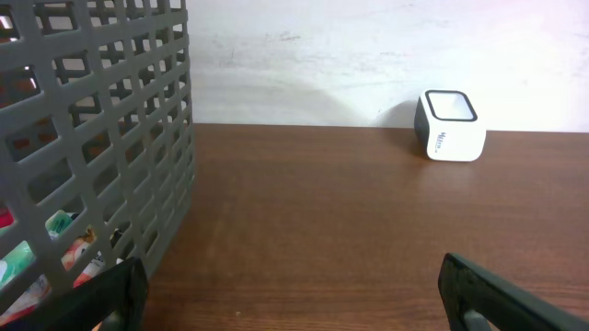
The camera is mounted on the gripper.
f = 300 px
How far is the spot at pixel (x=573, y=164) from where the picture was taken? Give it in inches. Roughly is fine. 20 inches
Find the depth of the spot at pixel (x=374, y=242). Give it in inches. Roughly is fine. 14 inches
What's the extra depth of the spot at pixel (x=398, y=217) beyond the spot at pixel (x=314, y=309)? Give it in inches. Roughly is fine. 4 inches
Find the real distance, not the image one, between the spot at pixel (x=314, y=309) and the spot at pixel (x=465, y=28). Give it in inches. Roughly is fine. 21 inches
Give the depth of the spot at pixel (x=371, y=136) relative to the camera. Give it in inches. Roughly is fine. 23 inches
